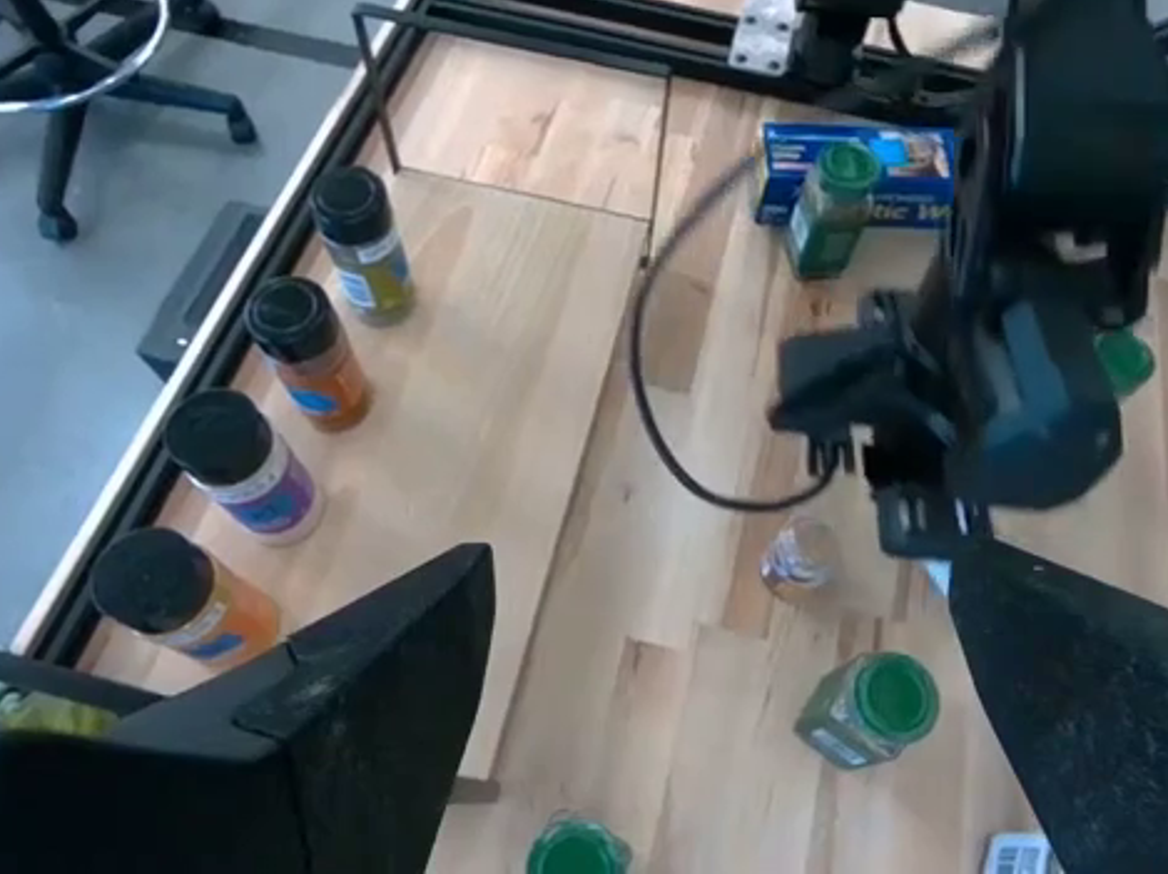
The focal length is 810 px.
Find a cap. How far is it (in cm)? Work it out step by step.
Pixel: (150, 571)
Edges: (104, 555), (202, 604)
Size in pixels = sqrt((202 - 104)^2 + (604 - 555)^2) = 110 px
Actual size ≈ 4.6 cm
Depth = focal length * actual size / size in pixels = 810 * 4.6 / 110 = 33.9 cm
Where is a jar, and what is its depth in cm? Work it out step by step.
Pixel: (295, 327)
Edges: (276, 369), (342, 336)
Size in pixels = sqrt((342 - 276)^2 + (369 - 336)^2) = 74 px
Actual size ≈ 4.0 cm
Depth = focal length * actual size / size in pixels = 810 * 4.0 / 74 = 43.8 cm
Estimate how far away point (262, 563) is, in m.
0.47
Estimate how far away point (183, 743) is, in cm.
5.7
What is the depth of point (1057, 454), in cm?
31.0
